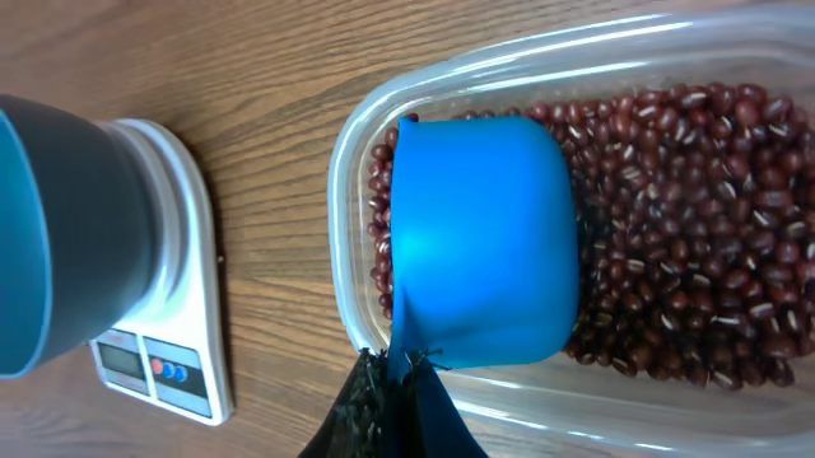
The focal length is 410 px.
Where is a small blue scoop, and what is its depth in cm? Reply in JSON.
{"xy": [481, 209], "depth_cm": 11.1}
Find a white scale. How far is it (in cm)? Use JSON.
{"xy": [159, 360], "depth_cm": 30.8}
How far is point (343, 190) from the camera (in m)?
0.151
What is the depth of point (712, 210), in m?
0.122
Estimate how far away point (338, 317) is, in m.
0.249
